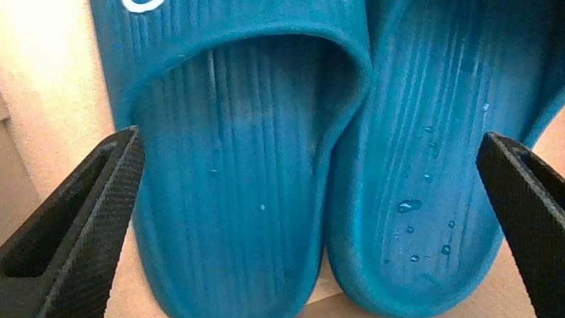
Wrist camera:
(1) Compute the depth of the point at (x=8, y=314) in camera coordinates.
Solution: 0.064 m
(2) How far back from the lens is the point at (x=547, y=290)?
Solution: 0.087 m
(3) Measure the straight-line distance from the point at (x=28, y=311) to the point at (x=8, y=314).
Solution: 0.003 m
(4) Length of the straight line joining the point at (x=547, y=290) and the point at (x=509, y=191)?
Solution: 0.023 m
